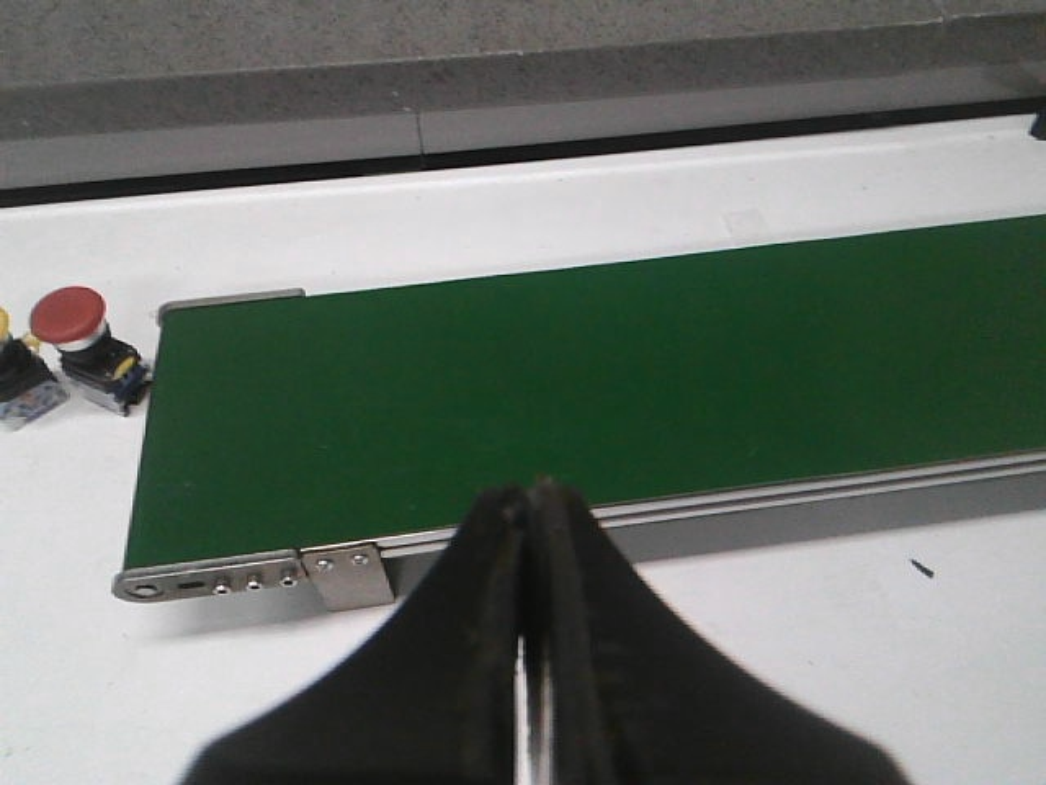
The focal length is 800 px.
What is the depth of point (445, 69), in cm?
53.4
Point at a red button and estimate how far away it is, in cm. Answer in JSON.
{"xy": [71, 311], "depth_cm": 43.0}
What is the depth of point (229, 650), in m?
0.397
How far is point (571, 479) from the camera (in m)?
0.375
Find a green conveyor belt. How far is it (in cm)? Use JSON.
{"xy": [332, 417], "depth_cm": 39.6}
